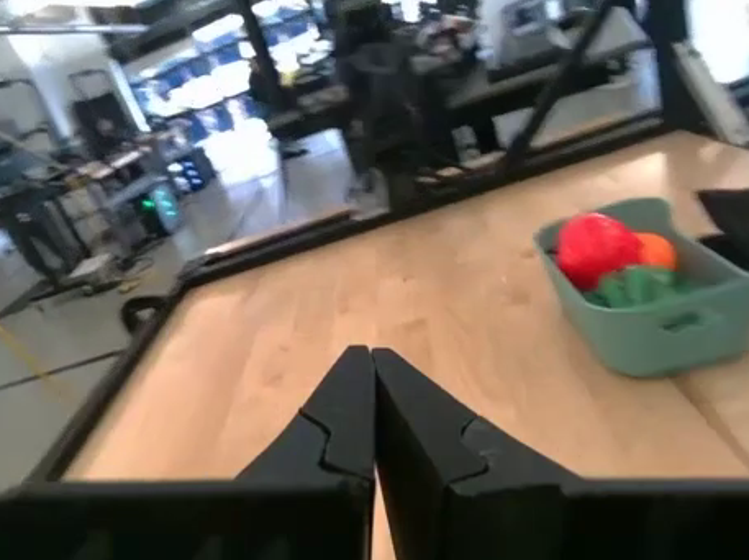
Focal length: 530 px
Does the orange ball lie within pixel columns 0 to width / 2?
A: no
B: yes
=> A
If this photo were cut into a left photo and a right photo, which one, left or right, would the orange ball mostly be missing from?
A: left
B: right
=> A
